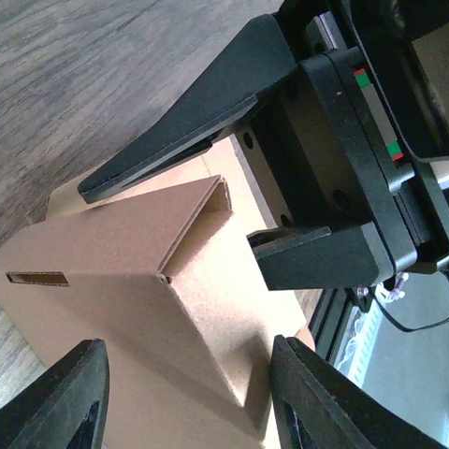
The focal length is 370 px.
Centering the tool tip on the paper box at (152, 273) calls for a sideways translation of 0.7cm left.
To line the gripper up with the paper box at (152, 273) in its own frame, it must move 3.2cm up.
